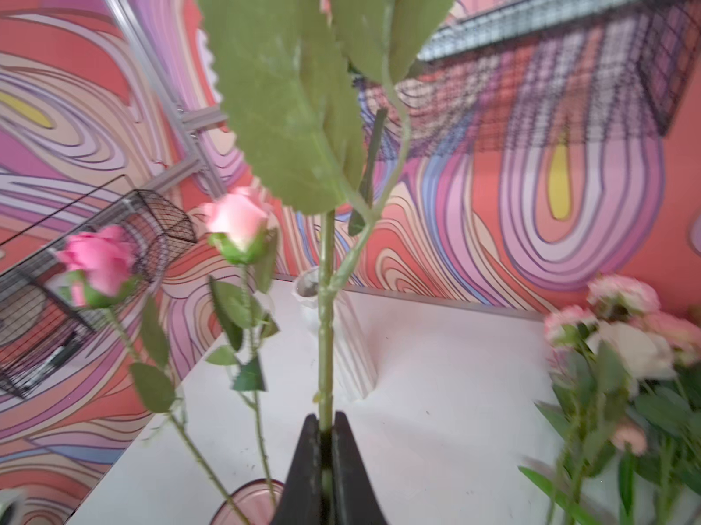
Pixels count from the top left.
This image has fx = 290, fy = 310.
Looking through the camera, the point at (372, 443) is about 48 cm away.
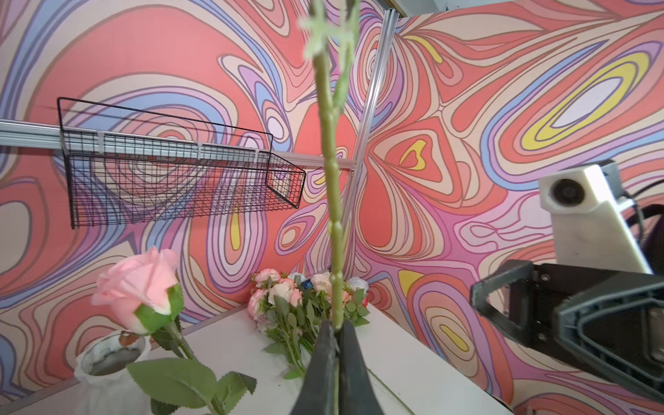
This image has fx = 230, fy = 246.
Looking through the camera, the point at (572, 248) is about 19 cm away.
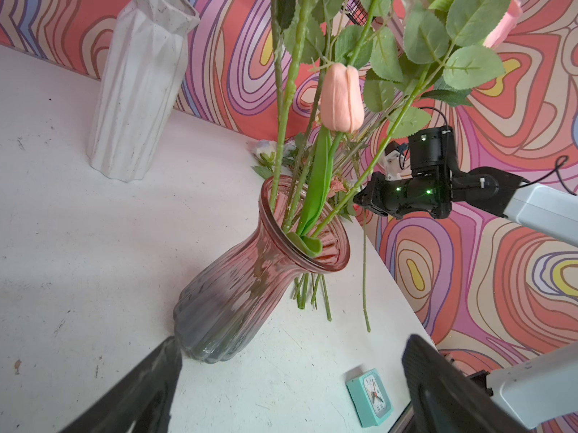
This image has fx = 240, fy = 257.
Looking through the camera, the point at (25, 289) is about 24 cm away.
